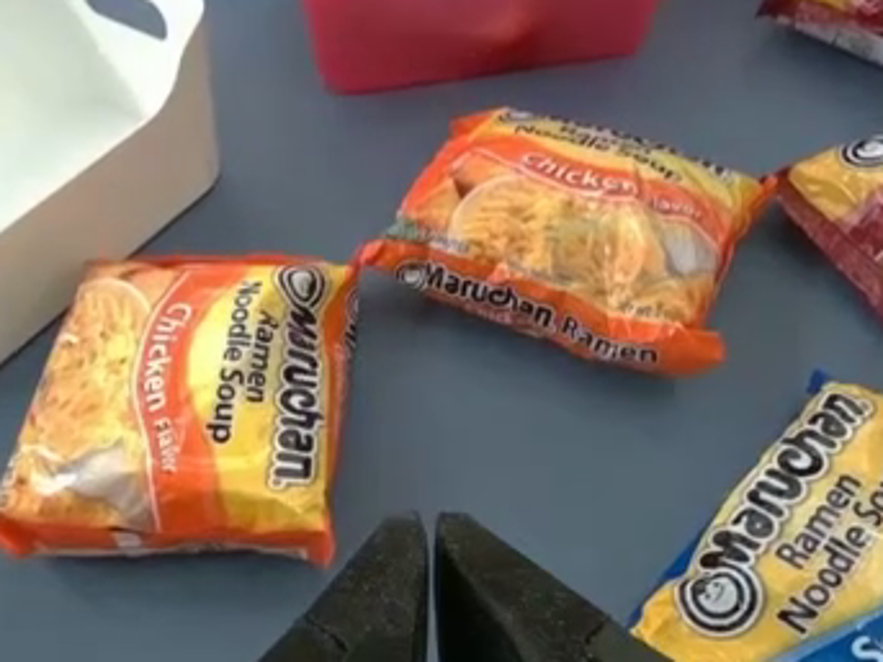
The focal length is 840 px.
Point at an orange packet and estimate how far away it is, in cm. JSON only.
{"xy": [186, 408], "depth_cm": 27.2}
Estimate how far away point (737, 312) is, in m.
0.323
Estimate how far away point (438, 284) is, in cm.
31.4
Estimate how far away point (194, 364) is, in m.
0.281
